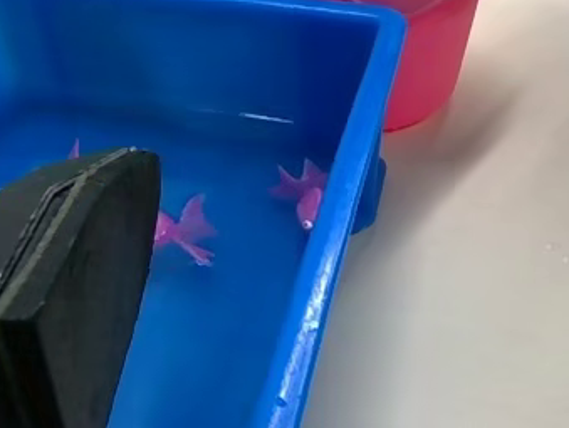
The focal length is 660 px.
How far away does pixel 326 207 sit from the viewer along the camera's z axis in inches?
7.28

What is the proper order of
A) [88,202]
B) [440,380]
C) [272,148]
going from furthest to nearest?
[272,148] → [440,380] → [88,202]

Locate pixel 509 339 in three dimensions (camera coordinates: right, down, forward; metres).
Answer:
(0.082, 0.046, 0.235)

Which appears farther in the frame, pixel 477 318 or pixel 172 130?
pixel 172 130

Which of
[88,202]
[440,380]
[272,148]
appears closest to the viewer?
[88,202]

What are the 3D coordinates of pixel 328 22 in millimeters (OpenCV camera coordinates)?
(17, -74, 250)

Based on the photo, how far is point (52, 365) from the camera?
6.4 cm

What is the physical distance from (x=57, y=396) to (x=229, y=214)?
20.1 cm

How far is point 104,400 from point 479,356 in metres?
0.18

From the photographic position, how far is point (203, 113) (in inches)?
11.73

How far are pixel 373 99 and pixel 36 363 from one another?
0.17 meters

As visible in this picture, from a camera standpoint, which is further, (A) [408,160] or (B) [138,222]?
(A) [408,160]

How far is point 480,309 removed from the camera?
244 millimetres

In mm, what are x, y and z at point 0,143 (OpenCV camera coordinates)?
(-125, -32, 303)

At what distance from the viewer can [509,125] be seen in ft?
1.05

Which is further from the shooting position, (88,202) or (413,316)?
(413,316)

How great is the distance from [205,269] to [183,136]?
0.08 meters

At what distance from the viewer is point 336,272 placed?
0.566 feet

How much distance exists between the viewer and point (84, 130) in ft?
1.01

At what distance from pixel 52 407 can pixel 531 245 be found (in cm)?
23.5

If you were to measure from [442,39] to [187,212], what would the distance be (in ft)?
0.42

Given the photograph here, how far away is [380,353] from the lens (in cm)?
23.2

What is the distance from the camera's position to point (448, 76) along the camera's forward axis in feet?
1.00
